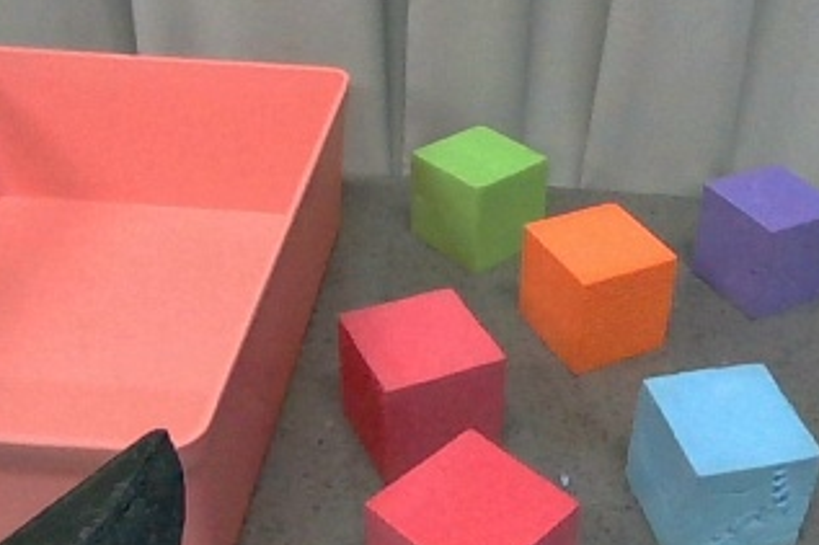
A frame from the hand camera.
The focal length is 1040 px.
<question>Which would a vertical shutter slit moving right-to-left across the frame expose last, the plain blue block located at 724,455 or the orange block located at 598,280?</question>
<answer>the orange block</answer>
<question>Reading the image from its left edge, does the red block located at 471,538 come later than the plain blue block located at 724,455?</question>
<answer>no</answer>
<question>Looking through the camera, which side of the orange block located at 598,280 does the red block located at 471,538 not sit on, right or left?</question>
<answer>right</answer>
